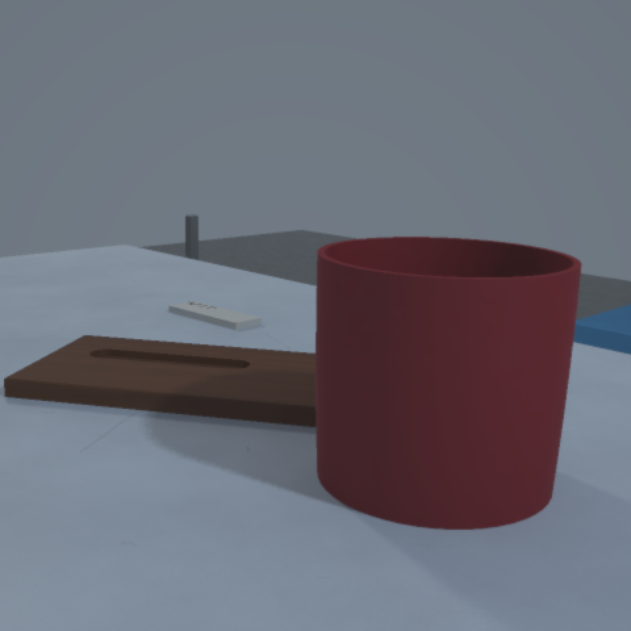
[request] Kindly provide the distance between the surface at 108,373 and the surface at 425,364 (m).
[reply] around 0.17m
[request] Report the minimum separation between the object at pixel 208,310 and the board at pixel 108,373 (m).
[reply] around 0.06m
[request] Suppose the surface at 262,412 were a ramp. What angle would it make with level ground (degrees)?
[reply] around 90 deg
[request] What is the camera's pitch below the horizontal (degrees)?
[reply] around 13 deg
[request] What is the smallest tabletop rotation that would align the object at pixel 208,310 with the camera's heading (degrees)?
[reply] around 48 deg
